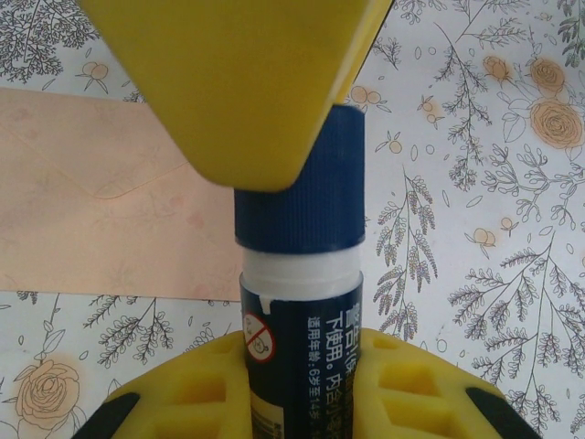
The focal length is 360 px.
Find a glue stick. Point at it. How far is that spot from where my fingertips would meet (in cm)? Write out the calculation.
Where the fingertips would meet: at (302, 350), depth ≈ 9.4 cm
Glue stick: at (299, 233), depth ≈ 5.9 cm
Ahead = object depth − fingertip depth = 5.9 − 9.4 = -3.5 cm
Right of the fingertips ≈ -0.1 cm
Down from the fingertips ≈ -3.2 cm
Distance = √(ahead² + right² + down²) = √((-3.5)² + (-0.1)² + (-3.2)²) = 4.7 cm
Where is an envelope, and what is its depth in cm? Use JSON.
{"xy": [108, 212], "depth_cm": 18.7}
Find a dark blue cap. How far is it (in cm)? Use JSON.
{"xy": [315, 217], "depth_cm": 5.9}
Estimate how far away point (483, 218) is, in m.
0.21
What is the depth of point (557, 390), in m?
0.19
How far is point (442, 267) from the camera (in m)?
0.20
